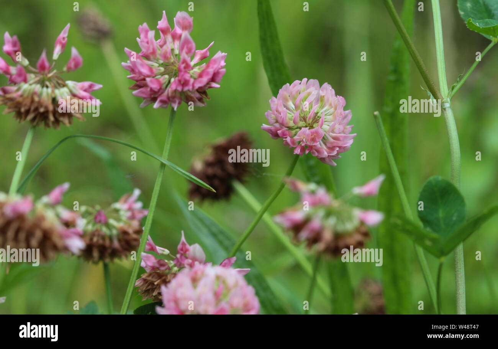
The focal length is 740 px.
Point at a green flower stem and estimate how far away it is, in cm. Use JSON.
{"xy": [149, 215], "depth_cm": 16.4}
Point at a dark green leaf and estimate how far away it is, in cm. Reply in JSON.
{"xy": [223, 250], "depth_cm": 22.3}
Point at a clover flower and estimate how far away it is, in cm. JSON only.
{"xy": [171, 267], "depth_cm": 17.0}
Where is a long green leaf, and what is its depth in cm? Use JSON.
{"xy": [119, 142], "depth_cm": 17.1}
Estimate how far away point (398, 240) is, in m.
0.224
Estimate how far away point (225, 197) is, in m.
0.285
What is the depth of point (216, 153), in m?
0.285
